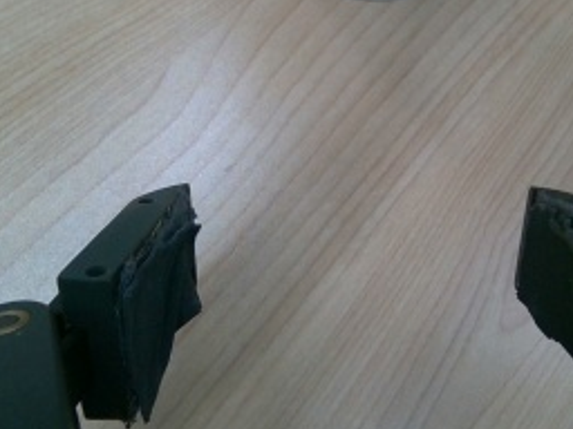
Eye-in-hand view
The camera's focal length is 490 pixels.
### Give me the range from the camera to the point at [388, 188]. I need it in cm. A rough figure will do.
15 cm

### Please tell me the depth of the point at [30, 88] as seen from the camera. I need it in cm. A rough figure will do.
14 cm

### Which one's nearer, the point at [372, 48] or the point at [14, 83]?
the point at [14, 83]

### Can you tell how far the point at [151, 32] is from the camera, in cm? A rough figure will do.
15 cm

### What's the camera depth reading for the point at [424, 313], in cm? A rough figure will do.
14 cm

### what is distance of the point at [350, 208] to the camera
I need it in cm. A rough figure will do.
15 cm

